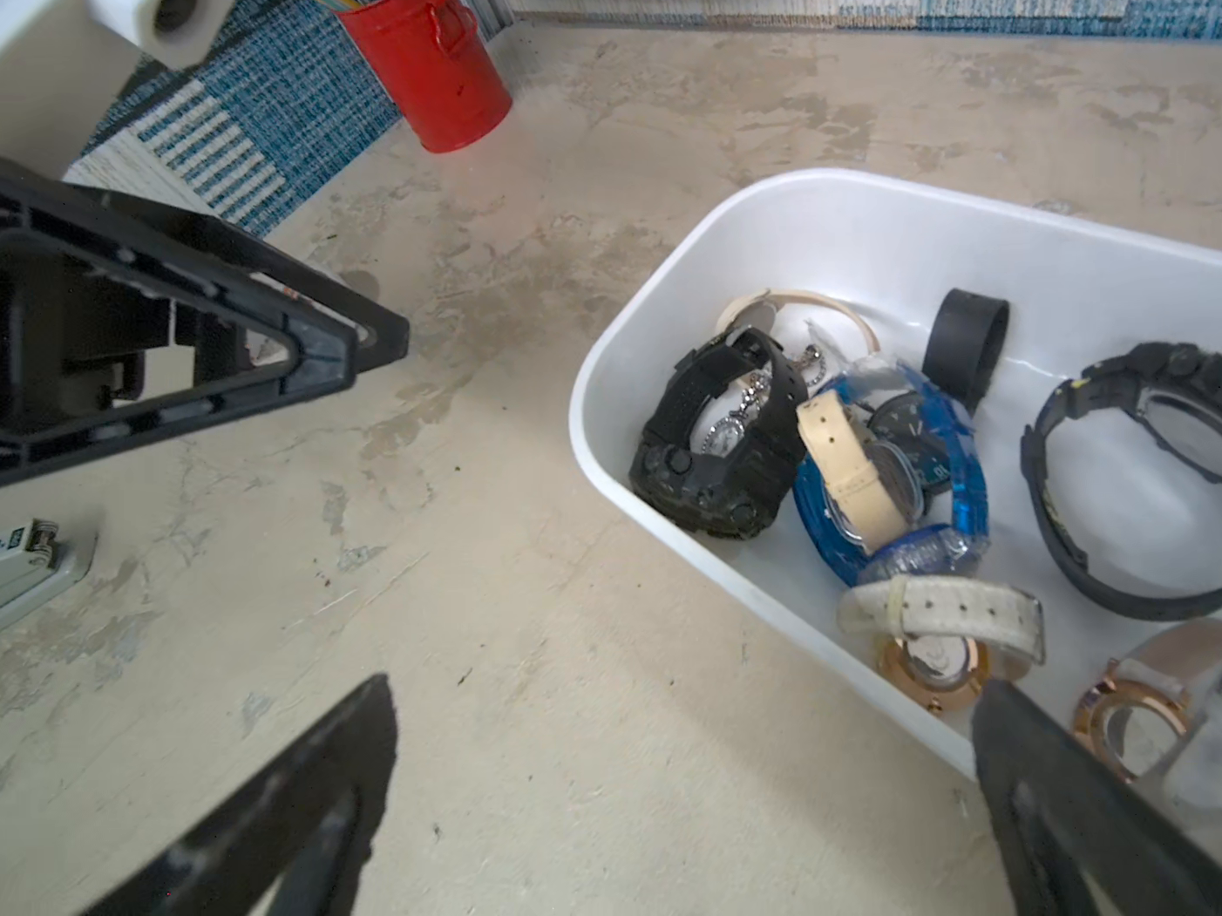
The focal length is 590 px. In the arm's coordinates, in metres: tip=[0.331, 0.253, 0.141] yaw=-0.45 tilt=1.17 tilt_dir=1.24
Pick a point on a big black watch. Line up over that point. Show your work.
Big black watch: at (1181, 465)
Spot straight below the gripper: (797, 819)
Offset right in the picture ≈ 0.151 m
Offset up in the picture ≈ 0.095 m
Picture right, in the arm's axes = (cos(yaw), sin(yaw)) = (cos(-0.45), sin(-0.45)) = (0.900, -0.435)
Picture up, in the arm's axes = (-sin(yaw), cos(yaw)) = (0.435, 0.900)
Move = offset right × picture right + offset up × picture up = 0.151 × (0.900, -0.435) + 0.095 × (0.435, 0.900) = (0.177, 0.020) m
Target = tip + move = (0.331, 0.253) + (0.177, 0.020) = (0.508, 0.273) m
Length of the move = √(0.177² + 0.020²) = 0.178 m
Lined up to begin with (within 0.02 m)? 0.178 ≥ 0.02, so no
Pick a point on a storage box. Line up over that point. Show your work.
Storage box: at (854, 182)
Spot straight below the gripper: (797, 819)
Offset right in the picture ≈ 0.058 m
Offset up in the picture ≈ 0.202 m
Picture right, in the arm's axes = (cos(yaw), sin(yaw)) = (cos(-0.45), sin(-0.45)) = (0.900, -0.435)
Picture up, in the arm's axes = (-sin(yaw), cos(yaw)) = (0.435, 0.900)
Move = offset right × picture right + offset up × picture up = 0.058 × (0.900, -0.435) + 0.202 × (0.435, 0.900) = (0.140, 0.157) m
Target = tip + move = (0.331, 0.253) + (0.140, 0.157) = (0.471, 0.410) m
Length of the move = √(0.140² + 0.157²) = 0.210 m
Lined up to begin with (within 0.02 m)? 0.210 ≥ 0.02, so no
